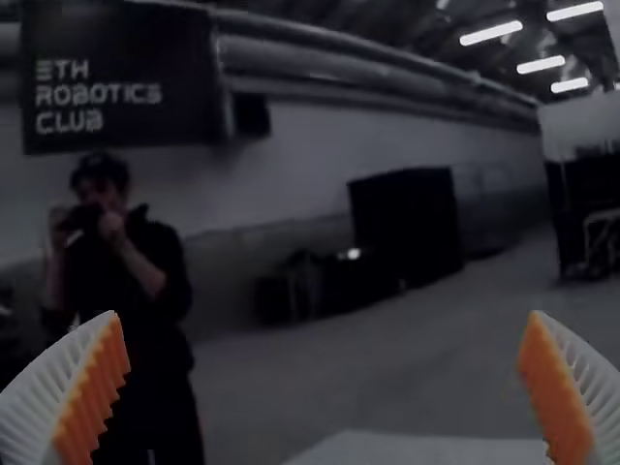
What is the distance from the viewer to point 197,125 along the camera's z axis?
254.6 cm

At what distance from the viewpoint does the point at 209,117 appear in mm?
2588
